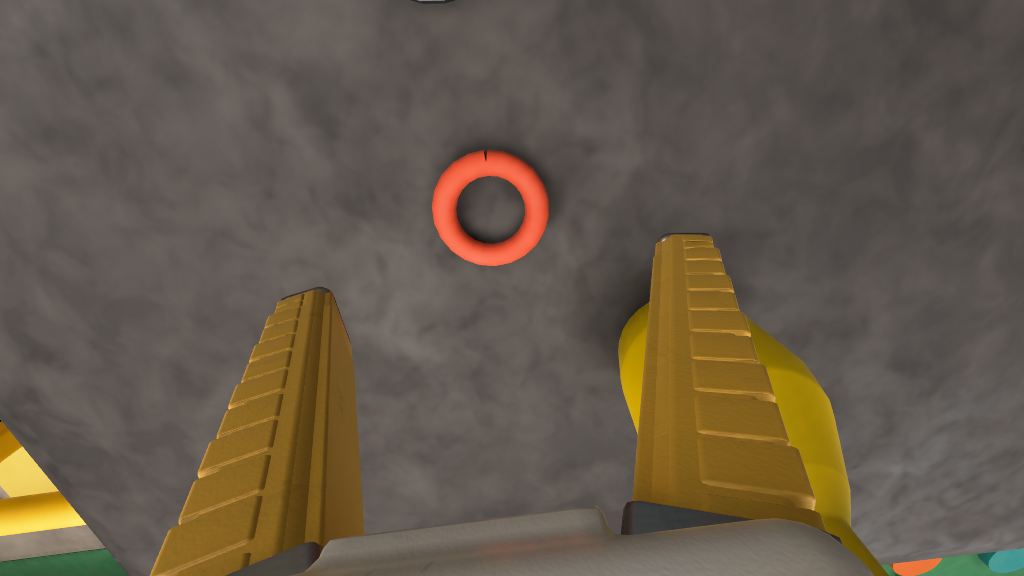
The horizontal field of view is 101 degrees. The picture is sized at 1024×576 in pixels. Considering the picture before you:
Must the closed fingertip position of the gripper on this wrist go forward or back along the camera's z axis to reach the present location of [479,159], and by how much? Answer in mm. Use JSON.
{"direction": "forward", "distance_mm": 96}

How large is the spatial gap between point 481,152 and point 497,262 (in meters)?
0.072

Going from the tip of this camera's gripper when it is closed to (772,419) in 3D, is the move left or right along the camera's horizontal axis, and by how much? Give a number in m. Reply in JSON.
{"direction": "right", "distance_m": 0.048}

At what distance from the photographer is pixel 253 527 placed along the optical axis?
0.218 feet

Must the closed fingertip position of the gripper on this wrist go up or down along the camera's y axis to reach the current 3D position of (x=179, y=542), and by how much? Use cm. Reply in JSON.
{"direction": "down", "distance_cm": 3.7}

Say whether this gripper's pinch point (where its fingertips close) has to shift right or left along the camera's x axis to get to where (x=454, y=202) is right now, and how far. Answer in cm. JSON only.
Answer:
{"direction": "left", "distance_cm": 3.1}

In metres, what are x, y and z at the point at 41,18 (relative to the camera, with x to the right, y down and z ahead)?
(-0.266, -0.152, 0.242)

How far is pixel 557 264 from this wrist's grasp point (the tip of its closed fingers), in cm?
14.8

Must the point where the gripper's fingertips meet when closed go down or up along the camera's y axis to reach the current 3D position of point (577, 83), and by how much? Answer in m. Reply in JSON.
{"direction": "up", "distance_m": 0.127}

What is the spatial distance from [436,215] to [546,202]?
7.2 cm

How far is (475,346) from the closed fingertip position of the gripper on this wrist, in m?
0.175

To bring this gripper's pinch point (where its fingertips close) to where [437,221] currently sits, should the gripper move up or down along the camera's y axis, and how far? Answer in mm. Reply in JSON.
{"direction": "up", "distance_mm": 45}

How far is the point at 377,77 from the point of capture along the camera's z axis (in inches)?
10.15

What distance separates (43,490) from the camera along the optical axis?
56.70 inches

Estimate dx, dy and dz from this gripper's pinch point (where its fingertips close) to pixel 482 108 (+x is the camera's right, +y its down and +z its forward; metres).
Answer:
(-0.012, -0.113, 0.098)

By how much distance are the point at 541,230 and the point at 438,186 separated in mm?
73

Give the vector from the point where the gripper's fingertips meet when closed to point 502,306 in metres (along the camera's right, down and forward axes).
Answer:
(-0.001, 0.012, 0.154)

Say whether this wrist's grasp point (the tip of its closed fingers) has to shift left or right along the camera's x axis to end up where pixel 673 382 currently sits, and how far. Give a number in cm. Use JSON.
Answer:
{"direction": "right", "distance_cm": 3.7}

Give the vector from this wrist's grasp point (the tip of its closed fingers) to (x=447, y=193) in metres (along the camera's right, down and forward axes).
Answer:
(-0.035, -0.062, 0.104)

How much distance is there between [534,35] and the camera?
0.251 m
